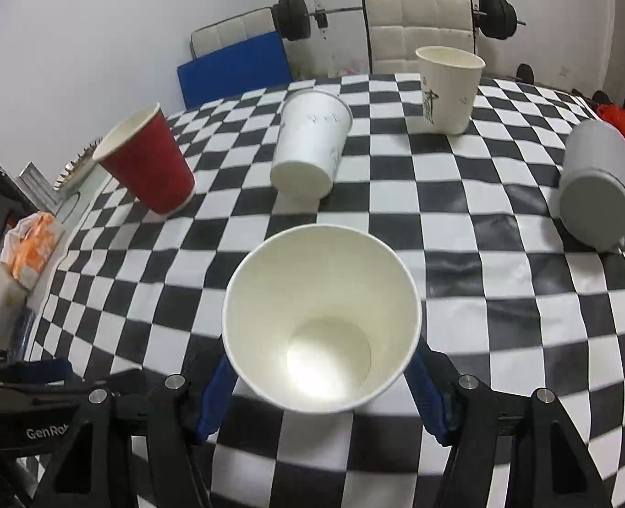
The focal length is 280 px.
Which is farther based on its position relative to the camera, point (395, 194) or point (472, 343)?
point (395, 194)

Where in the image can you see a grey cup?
(597, 180)

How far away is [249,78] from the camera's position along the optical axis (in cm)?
96.2

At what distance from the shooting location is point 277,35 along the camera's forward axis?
2.836 feet

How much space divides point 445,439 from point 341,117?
255 mm

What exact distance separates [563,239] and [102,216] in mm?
574

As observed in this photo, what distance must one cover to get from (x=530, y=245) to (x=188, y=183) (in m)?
0.34

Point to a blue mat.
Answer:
[235, 66]

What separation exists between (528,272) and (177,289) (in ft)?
0.97

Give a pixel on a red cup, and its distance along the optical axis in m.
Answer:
[148, 162], 0.232 m

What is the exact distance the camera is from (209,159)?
13.47 inches

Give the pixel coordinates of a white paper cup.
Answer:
(322, 322)

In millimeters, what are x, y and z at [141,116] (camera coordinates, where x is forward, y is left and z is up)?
(241, 188, 150)

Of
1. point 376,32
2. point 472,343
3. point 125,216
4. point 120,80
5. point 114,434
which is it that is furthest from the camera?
point 376,32

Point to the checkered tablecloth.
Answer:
(506, 308)

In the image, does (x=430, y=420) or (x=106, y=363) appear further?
(x=106, y=363)

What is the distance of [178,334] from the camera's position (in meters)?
0.21

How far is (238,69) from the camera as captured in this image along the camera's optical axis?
3.067 ft

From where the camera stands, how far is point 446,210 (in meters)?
0.22

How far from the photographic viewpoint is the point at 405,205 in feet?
0.76

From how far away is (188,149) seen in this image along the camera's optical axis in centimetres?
37.8

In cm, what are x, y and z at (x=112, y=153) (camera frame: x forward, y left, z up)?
(19.9, 18.4, 9.1)

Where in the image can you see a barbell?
(496, 15)
